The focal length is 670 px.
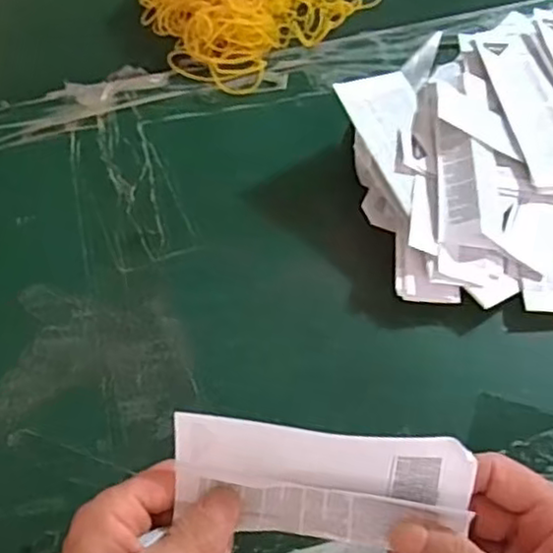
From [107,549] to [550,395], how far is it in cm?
28.2

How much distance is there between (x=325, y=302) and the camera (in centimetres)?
45.9

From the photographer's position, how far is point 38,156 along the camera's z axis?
533 mm

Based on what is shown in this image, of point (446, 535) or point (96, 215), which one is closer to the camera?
point (446, 535)

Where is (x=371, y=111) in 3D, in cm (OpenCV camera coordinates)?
(6.7, -11.7, 48.3)

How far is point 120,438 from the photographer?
0.413 metres

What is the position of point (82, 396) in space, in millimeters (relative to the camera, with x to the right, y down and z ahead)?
(-125, 77, 426)

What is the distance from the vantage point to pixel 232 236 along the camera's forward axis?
1.603 ft

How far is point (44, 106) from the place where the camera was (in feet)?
1.826

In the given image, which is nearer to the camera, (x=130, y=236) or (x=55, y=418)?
(x=55, y=418)

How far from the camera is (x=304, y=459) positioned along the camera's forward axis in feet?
1.074

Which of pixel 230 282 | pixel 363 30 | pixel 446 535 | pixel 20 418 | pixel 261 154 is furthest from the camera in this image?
pixel 363 30

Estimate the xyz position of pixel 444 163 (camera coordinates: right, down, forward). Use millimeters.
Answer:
(116, -78, 475)

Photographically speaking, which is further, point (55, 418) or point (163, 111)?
point (163, 111)

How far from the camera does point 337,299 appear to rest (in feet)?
1.510

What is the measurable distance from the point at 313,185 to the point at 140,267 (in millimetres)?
143

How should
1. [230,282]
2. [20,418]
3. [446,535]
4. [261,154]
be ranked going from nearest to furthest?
[446,535] < [20,418] < [230,282] < [261,154]

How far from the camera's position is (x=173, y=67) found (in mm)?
576

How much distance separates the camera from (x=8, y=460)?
0.404 metres

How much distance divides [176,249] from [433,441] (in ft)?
0.795

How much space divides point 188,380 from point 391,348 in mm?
135

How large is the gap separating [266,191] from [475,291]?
169mm

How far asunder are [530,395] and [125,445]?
0.255 m
